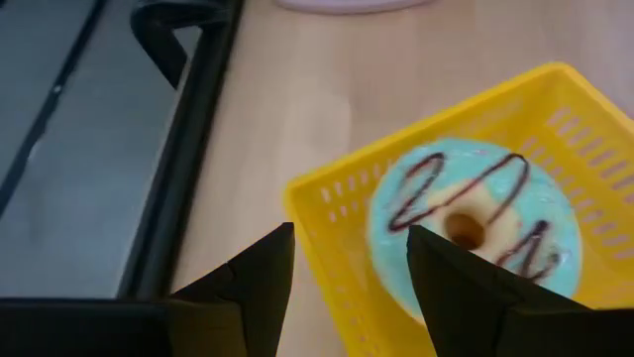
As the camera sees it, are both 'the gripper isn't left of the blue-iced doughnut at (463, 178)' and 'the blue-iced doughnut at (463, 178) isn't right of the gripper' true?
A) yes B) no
B
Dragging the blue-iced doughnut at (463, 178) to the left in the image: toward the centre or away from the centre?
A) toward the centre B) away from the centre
A
